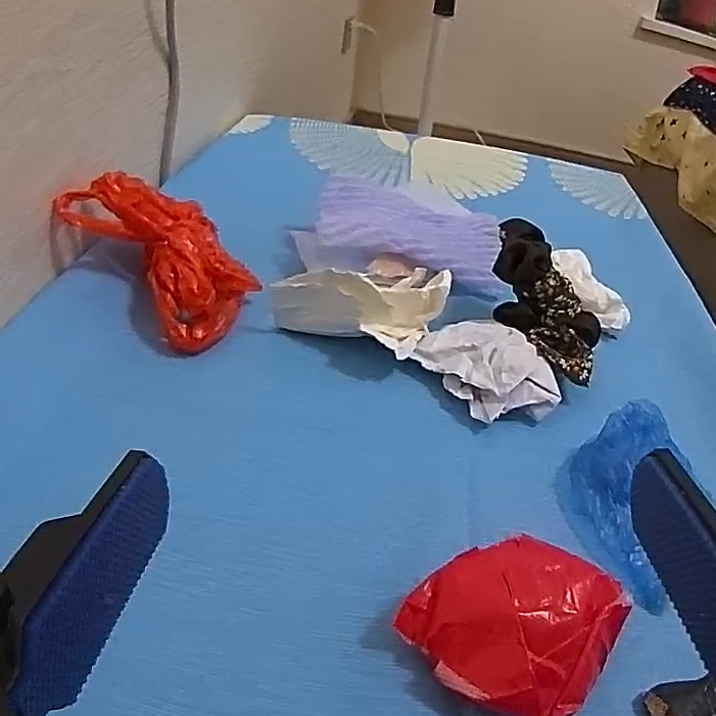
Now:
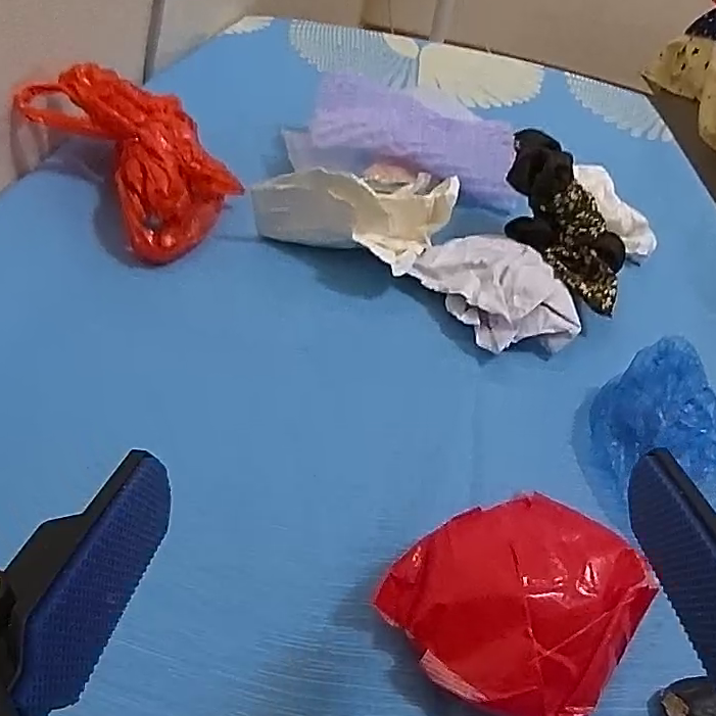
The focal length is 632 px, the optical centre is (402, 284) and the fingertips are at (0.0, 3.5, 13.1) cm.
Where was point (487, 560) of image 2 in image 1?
[484, 587]
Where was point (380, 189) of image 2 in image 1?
[382, 283]
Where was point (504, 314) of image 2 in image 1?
[493, 389]
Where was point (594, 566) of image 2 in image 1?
[574, 589]
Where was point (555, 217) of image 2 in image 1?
[536, 301]
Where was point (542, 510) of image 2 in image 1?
[529, 547]
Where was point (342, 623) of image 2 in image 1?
[367, 645]
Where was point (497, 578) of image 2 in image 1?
[494, 601]
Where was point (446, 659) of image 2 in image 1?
[455, 667]
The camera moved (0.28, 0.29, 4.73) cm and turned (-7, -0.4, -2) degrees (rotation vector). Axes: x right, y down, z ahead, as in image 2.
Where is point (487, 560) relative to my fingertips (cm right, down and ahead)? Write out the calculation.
Same point in image 1: (484, 587)
Lens distortion: too large to triangulate
Estimated depth ≈ 17.1 cm
Right of the camera ≈ 2.5 cm
Down from the camera ≈ 8.1 cm
From the fingertips = (right, down, depth) - fingertips = (2.5, 8.1, 17.1) - (0.0, 3.5, 13.1) = (2.5, 4.6, 4.0) cm
Between the fingers? no
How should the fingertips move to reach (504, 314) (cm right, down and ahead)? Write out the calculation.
Same point in image 1: (493, 389)
Lens distortion: too large to triangulate
Estimated depth ≈ 28.4 cm
Right of the camera = (x - centre x) · depth / focal length = (504 - 402) · 28.4 / 632 = 4.6 cm
Down from the camera = (y - centre y) · depth / focal length = (314 - 284) · 28.4 / 632 = 1.3 cm
From the fingertips = (right, down, depth) - fingertips = (4.6, 1.3, 28.4) - (0.0, 3.5, 13.1) = (4.6, -2.2, 15.3) cm
Between the fingers? no
